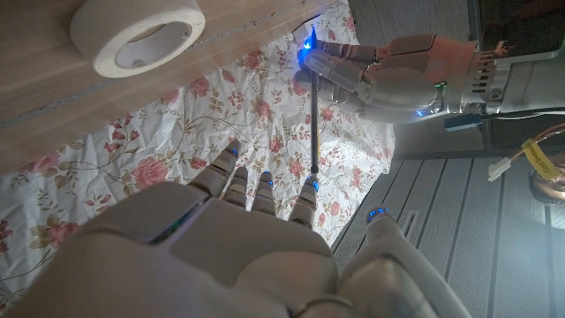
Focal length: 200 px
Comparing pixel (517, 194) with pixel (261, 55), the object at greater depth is pixel (517, 194).
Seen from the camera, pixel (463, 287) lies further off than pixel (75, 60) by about 37 inches.
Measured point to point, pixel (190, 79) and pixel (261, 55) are 11 inches apart.
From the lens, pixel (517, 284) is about 40 inches away.
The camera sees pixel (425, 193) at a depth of 69 inches.
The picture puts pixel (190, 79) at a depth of 21 inches.
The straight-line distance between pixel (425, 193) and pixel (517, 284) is 32 inches.
